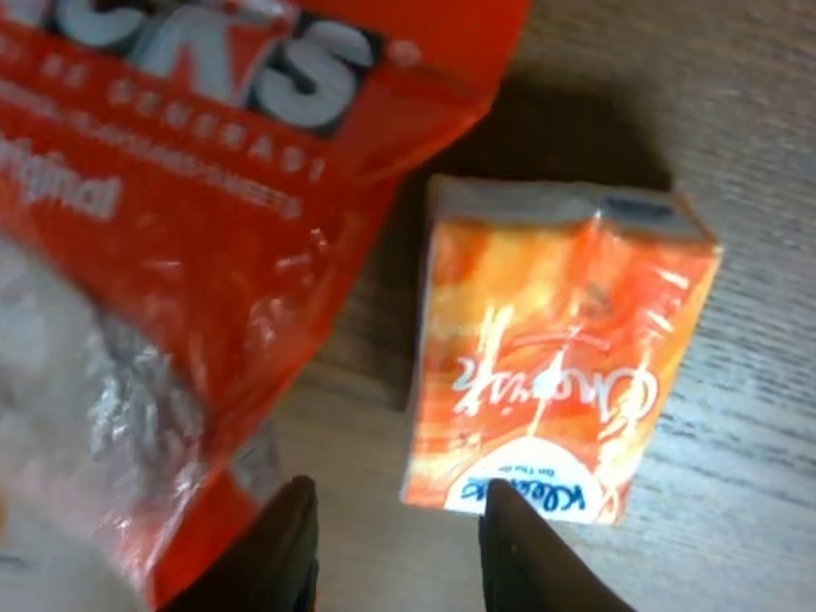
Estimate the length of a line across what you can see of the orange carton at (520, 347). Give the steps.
Physical size: about 4.7 cm
Opposite edges: (419, 338), (681, 362)
Apparent size = sqrt((681 - 419)^2 + (362 - 338)^2) = 263 px
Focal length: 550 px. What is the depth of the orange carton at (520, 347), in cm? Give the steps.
Depth = focal length * physical size / apparent size = 550 * 4.7 / 263 = 9.8 cm
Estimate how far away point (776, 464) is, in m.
0.145
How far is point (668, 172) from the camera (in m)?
0.112
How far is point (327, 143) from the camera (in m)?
0.083
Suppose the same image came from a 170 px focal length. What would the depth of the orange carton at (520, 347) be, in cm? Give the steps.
Depth = focal length * physical size / apparent size = 170 * 4.7 / 263 = 3.0 cm
